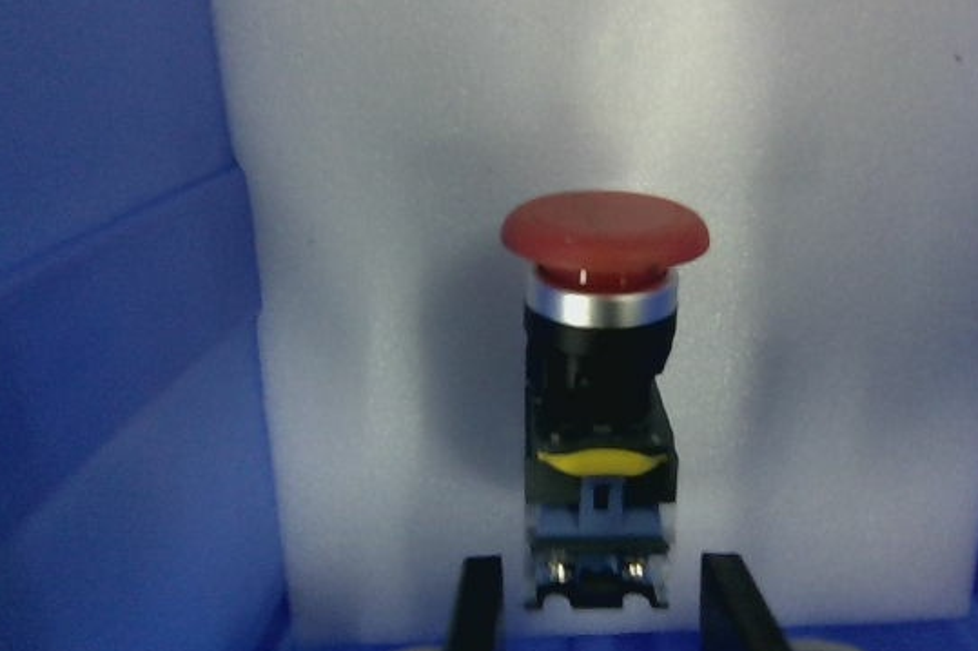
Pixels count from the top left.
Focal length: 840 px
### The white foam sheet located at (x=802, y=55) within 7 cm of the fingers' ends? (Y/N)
N

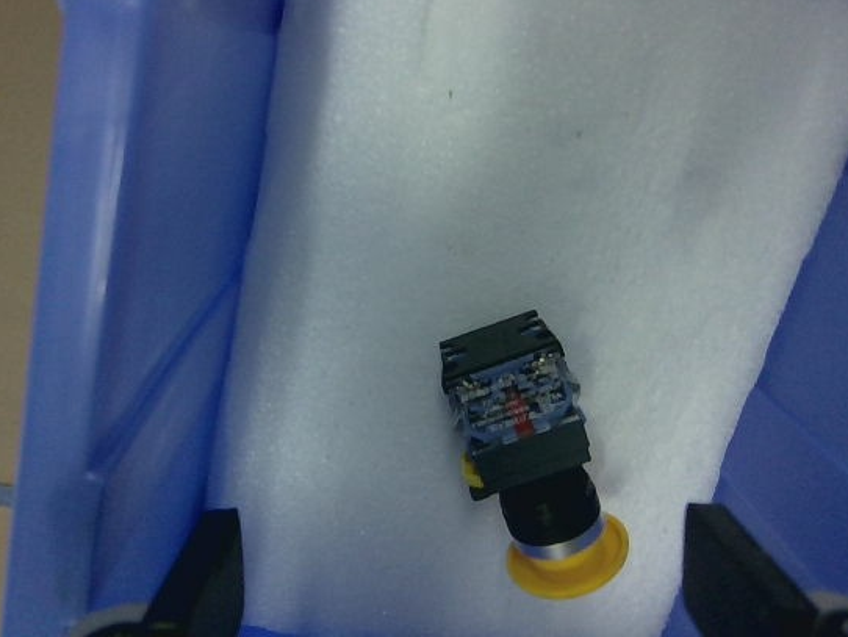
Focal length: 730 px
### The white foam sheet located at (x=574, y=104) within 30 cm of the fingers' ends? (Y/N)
Y

